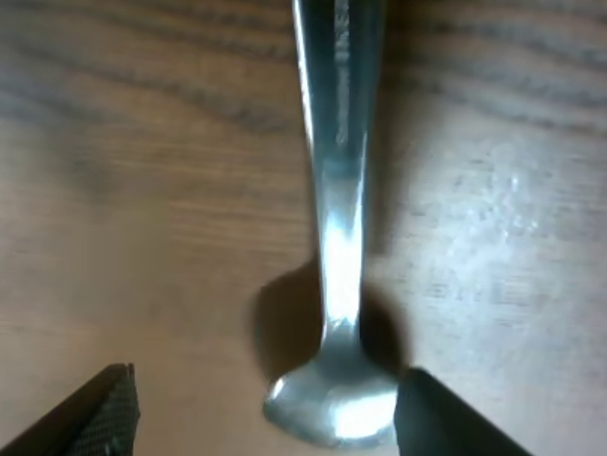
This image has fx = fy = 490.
> I need to center on the spoon located at (330,401). Shift left or right? Reply in plain English.
Going by the photo, right.
> how far till the fingertips are even with the spoon located at (330,401)
Reply in plain English.
The spoon located at (330,401): 1.8 cm.
> vertical distance from gripper axis to the spoon located at (330,401) (end-effector frame)? Reply in plain English.
Estimate: 2.2 cm down.
